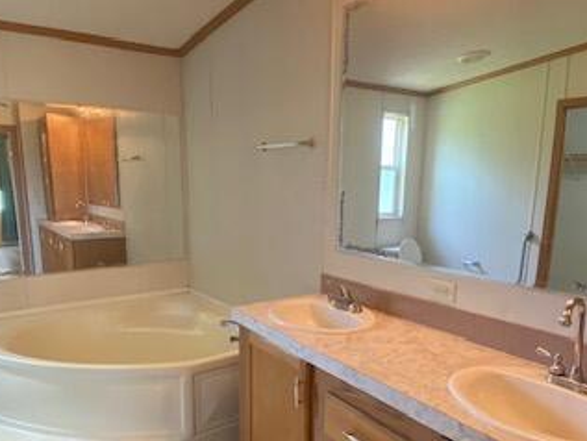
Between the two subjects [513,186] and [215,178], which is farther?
[215,178]

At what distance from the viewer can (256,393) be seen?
78.6 inches

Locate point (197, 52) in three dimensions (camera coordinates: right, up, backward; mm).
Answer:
(-642, 1095, -3418)

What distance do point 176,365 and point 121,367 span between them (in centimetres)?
26

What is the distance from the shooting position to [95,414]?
2314 mm

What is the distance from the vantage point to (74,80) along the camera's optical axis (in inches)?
128

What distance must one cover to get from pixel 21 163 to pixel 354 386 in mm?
2639

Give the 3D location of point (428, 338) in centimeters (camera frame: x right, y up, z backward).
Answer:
(49, -43, -174)

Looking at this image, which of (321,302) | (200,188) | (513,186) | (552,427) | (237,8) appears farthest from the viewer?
(200,188)

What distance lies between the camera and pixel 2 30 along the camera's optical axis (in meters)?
3.01

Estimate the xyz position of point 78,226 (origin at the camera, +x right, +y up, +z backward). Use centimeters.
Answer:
(-145, -6, -336)

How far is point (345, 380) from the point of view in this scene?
149cm

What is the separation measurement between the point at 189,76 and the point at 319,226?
68.5 inches

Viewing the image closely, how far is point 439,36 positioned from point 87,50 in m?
2.37

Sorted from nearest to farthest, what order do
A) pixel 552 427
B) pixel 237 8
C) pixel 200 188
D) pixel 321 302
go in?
1. pixel 552 427
2. pixel 321 302
3. pixel 237 8
4. pixel 200 188

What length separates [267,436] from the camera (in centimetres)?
196

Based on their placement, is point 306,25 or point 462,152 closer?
point 462,152

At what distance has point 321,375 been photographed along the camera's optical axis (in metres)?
1.64

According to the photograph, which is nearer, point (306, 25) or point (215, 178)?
point (306, 25)

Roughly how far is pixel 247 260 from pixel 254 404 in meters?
1.12

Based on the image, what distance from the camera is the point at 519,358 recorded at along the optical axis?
154 centimetres

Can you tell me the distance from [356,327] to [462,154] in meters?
0.76

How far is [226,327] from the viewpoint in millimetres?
3079
